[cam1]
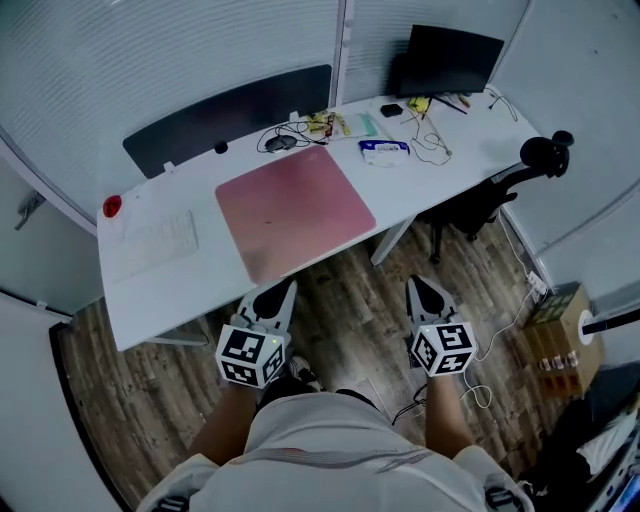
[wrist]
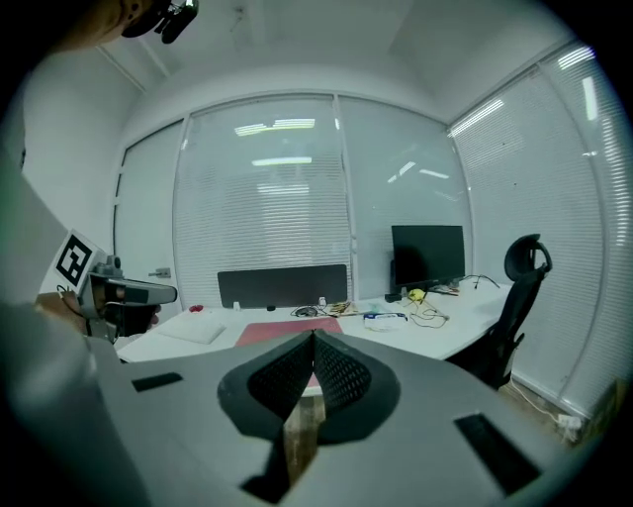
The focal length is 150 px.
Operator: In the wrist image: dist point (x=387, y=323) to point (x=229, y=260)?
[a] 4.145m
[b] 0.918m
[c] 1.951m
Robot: b
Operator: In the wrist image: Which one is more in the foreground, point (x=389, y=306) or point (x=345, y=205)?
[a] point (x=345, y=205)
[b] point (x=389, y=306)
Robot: b
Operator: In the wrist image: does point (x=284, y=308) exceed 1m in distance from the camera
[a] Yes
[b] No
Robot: b
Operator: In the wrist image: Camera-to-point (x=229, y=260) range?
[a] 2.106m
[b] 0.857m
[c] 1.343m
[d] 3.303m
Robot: b
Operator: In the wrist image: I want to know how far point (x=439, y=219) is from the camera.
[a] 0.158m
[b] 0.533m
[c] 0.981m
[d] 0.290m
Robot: c
